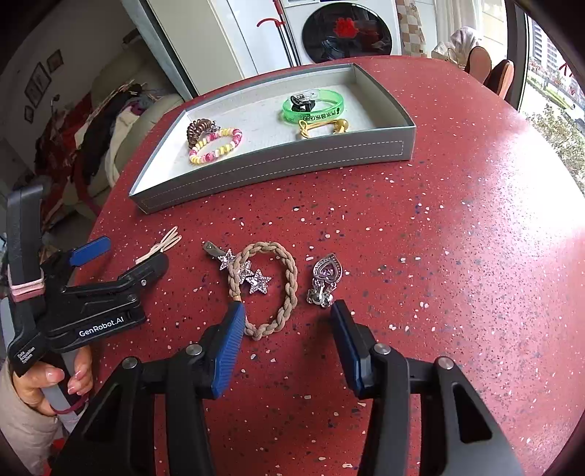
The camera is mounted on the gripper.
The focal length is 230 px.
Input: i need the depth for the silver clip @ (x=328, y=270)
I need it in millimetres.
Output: 137 millimetres
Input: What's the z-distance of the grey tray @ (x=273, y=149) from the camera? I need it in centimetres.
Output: 16.3 centimetres
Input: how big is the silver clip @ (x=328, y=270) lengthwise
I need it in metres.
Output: 0.033 metres
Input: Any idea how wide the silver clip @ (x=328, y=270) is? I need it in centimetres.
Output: 1.5 centimetres
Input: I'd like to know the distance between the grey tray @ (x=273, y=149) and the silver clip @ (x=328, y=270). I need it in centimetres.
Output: 10.1 centimetres
